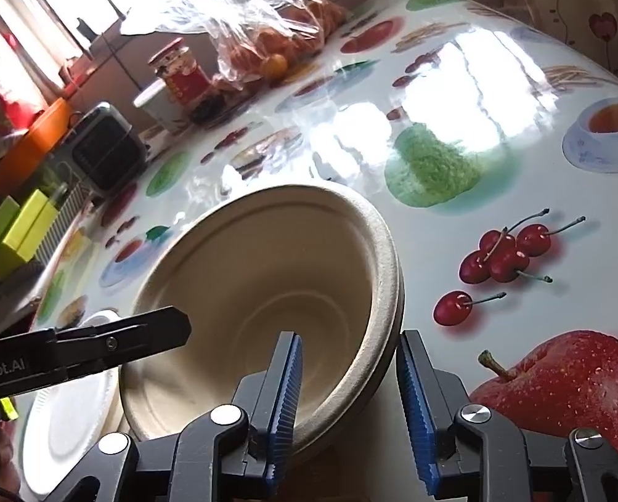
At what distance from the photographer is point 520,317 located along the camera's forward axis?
14.1 cm

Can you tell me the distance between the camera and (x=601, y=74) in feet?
0.615

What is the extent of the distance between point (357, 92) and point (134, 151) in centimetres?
40.0

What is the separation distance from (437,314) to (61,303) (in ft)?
1.578

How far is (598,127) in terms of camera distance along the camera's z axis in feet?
0.539

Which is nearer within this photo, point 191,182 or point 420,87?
point 420,87

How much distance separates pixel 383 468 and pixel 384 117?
0.842 ft

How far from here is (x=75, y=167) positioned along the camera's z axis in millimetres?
512

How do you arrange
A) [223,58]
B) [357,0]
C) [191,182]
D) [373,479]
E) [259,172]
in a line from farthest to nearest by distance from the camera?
[357,0] → [223,58] → [191,182] → [259,172] → [373,479]

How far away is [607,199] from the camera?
14.1 cm

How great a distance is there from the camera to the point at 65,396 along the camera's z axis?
275mm

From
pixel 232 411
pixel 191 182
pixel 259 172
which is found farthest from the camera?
pixel 191 182

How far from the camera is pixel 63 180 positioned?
2.451 ft

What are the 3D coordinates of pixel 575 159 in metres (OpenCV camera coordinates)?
(0.143, -0.050, 0.164)

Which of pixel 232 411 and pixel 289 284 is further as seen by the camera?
pixel 289 284

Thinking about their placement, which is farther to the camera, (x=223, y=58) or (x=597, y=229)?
(x=223, y=58)

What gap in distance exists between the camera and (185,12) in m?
0.499

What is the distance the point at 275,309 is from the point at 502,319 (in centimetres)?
10.8

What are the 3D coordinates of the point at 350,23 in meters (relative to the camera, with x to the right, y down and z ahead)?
(0.060, -0.369, 0.535)

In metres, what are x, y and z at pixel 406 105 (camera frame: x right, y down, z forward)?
(0.078, -0.120, 0.287)

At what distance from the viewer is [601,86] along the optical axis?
0.588ft

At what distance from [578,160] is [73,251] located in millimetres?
648

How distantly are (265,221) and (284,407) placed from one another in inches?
4.42
